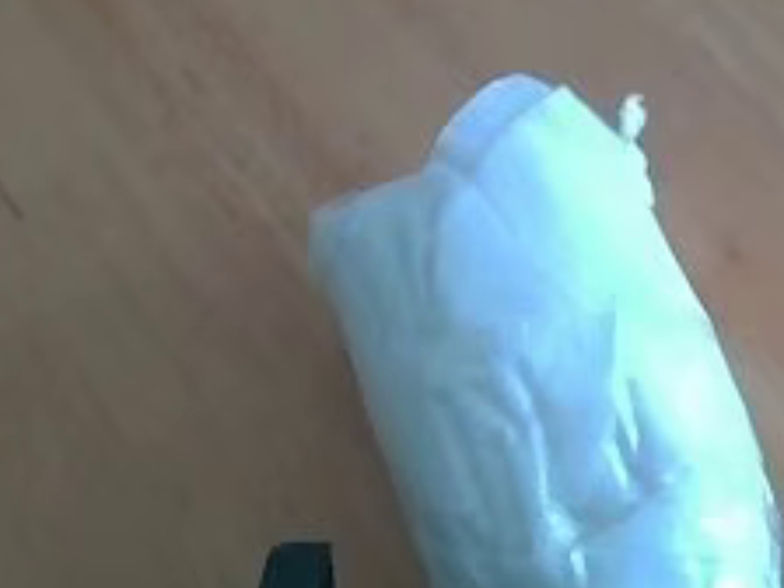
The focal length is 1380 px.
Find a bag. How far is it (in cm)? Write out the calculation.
Position in the image: (586, 463)
Opposite edges: (425, 569), (760, 445)
Apparent size = sqrt((760 - 425)**2 + (569 - 445)**2) = 357 px
True size ~ 4.2 cm
Depth = focal length * true size / apparent size = 1380 * 4.2 / 357 = 16.2 cm
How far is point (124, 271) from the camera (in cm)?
22.5
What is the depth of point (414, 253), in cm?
17.4
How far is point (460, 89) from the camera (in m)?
0.23
